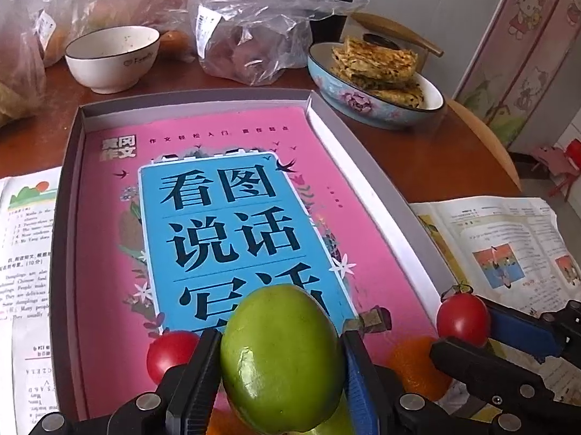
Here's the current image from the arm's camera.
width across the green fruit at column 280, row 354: 3.9 centimetres
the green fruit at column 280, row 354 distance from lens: 9.7 centimetres
